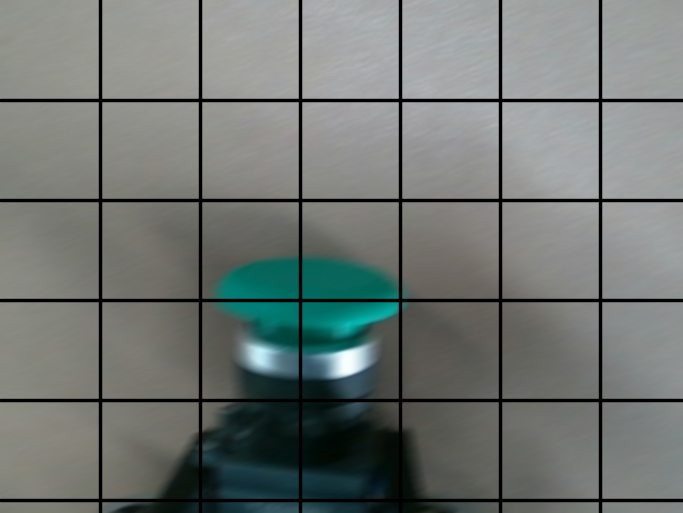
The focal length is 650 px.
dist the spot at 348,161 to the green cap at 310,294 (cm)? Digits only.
3.9
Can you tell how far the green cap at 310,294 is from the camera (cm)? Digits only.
13.1
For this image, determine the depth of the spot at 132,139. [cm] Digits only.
15.8
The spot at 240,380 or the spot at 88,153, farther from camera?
spot at 88,153
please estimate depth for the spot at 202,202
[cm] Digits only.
15.9
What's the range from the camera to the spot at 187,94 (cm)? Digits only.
15.5
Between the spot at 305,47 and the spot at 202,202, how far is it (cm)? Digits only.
4.5
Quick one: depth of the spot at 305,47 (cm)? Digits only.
15.1
